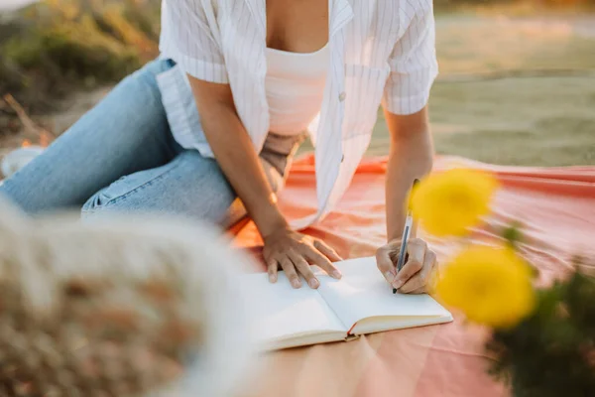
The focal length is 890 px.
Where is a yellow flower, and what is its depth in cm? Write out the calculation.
Pixel: (488, 286)
Opposite edges: (442, 274), (535, 299)
Size in pixels = sqrt((535 - 442)**2 + (299 - 274)**2) = 96 px
Actual size ~ 6.9 cm
Depth = focal length * actual size / size in pixels = 890 * 6.9 / 96 = 64.0 cm
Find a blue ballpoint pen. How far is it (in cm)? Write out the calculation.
Pixel: (405, 236)
Opposite edges: (394, 293), (416, 180)
Size in pixels = sqrt((416 - 394)**2 + (293 - 180)**2) = 115 px
Actual size ~ 13.3 cm
Depth = focal length * actual size / size in pixels = 890 * 13.3 / 115 = 102.9 cm
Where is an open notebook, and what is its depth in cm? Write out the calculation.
Pixel: (334, 308)
Opposite edges: (249, 312), (443, 308)
Size in pixels = sqrt((443 - 249)**2 + (312 - 308)**2) = 194 px
Actual size ~ 25.1 cm
Depth = focal length * actual size / size in pixels = 890 * 25.1 / 194 = 115.1 cm
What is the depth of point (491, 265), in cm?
63.6
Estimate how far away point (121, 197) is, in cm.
129.0
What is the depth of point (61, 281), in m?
0.598
